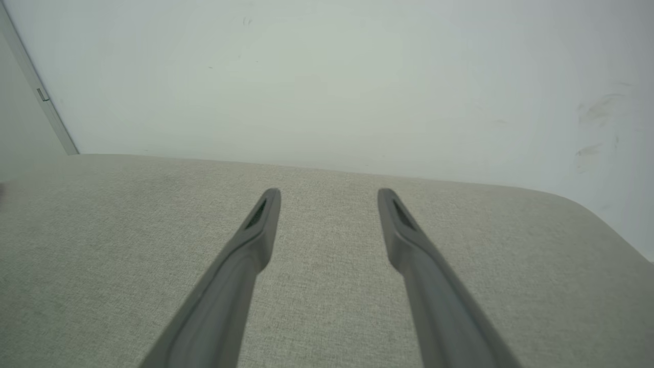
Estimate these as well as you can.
1. From the camera, how far is point (333,61)?
(A) 14.4 inches
(B) 20.5 inches
(C) 10.1 inches
B
2. Does point (200,242) fall at a range of less than 5 inches from the camera?
(A) No
(B) Yes
A
3. Is it the case that point (540,41) lies farther from the camera than point (220,138)?
(A) Yes
(B) No
B
4. Please tell me the depth of point (505,294) as seen from the camera.
(A) 13.6 inches
(B) 9.4 inches
(C) 6.5 inches
B
